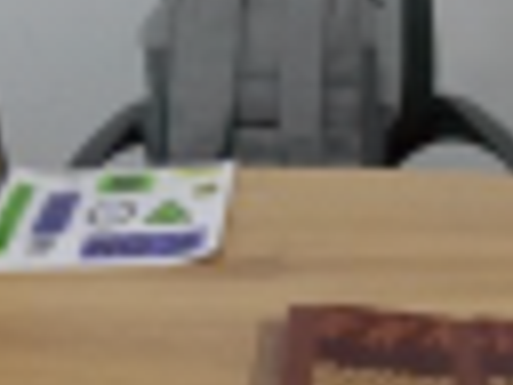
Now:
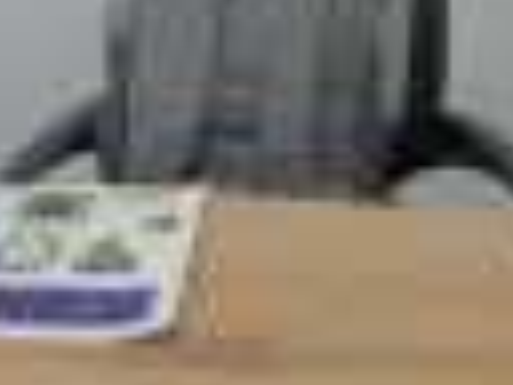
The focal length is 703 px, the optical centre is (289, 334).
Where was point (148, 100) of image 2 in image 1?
[184, 100]
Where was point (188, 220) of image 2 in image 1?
[224, 186]
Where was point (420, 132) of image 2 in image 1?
[418, 115]
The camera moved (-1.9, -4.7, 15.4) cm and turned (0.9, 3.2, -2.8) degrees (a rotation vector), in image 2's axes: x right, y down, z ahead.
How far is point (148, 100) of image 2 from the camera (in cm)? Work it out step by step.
Match in image 1: (184, 100)
Lens distortion: too large to triangulate
Depth ≈ 72.3 cm
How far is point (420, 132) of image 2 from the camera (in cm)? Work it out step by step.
Match in image 1: (418, 115)
Lens distortion: too large to triangulate
Depth ≈ 88.8 cm
